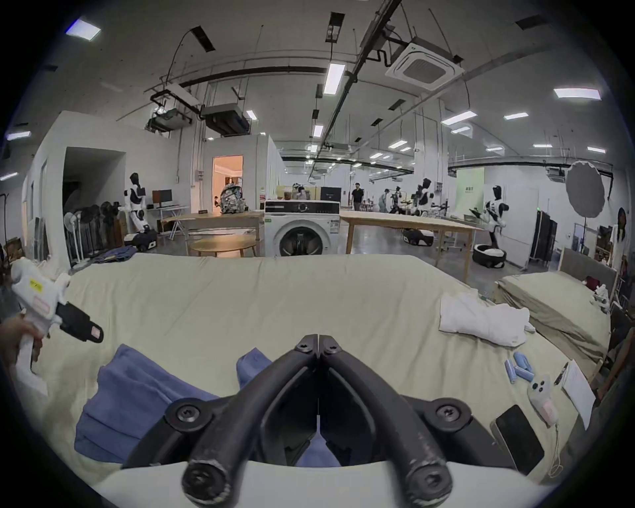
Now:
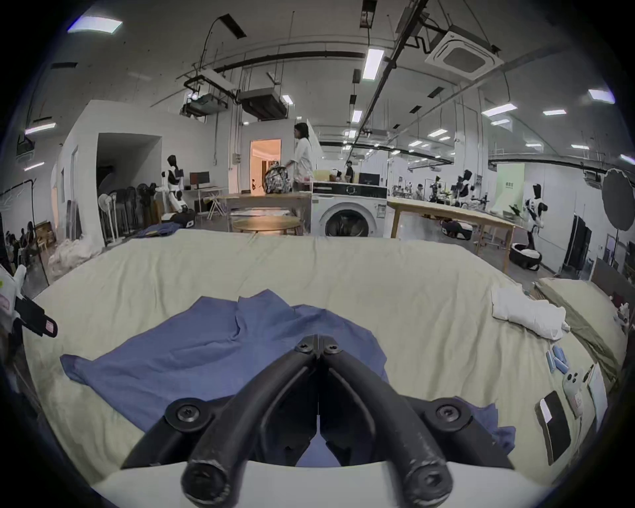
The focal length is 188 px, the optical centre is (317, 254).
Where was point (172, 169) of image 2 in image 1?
[134, 187]
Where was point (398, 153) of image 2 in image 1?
[360, 165]
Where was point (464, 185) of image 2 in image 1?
[424, 193]
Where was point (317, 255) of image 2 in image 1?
[260, 276]
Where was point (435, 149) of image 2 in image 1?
[396, 160]
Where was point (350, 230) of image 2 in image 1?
[306, 246]
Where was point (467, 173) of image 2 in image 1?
[426, 181]
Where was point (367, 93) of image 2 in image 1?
[329, 108]
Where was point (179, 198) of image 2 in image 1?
[141, 218]
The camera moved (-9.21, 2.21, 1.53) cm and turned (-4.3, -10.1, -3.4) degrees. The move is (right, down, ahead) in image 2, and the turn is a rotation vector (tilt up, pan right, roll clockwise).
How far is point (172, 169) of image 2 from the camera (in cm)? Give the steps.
Match in image 1: (134, 187)
Lens distortion: too large to triangulate
Estimated depth ≈ 271.6 cm
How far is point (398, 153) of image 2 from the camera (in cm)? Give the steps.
Match in image 1: (360, 165)
Lens distortion: too large to triangulate
Estimated depth ≈ 681.7 cm
